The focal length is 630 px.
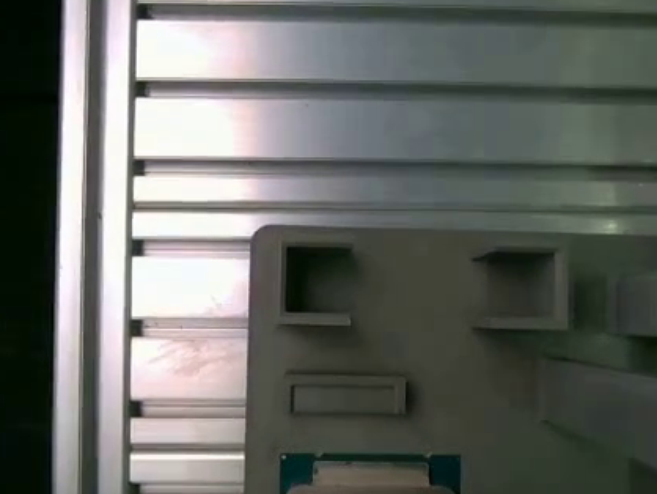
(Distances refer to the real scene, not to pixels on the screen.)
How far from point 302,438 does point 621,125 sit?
22.5 centimetres

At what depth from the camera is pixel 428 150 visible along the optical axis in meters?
0.32

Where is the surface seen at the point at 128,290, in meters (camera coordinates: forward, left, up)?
(0.309, 0.100, -0.022)

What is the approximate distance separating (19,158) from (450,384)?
1.07m

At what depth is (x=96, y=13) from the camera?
0.32 meters

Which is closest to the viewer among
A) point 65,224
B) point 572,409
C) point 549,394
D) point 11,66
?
point 572,409

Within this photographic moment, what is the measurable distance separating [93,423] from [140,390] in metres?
0.03

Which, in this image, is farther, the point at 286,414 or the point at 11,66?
the point at 11,66

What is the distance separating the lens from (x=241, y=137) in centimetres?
31.7

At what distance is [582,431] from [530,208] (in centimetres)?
11.5

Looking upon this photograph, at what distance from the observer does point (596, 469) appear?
11.65 inches

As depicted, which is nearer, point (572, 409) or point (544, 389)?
point (572, 409)

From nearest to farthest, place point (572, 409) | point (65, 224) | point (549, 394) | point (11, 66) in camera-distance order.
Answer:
1. point (572, 409)
2. point (549, 394)
3. point (65, 224)
4. point (11, 66)

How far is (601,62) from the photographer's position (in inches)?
12.71

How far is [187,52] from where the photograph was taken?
0.32 meters

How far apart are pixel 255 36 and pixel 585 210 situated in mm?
188

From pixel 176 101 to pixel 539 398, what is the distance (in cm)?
23.2

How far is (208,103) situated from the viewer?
0.32m

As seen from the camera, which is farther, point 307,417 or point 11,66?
point 11,66

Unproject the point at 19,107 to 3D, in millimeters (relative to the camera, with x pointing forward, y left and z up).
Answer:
(1150, 563, 253)

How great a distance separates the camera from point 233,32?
1.057ft

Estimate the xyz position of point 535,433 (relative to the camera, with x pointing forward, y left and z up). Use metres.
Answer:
(0.297, -0.101, -0.091)

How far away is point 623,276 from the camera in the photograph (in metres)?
0.30
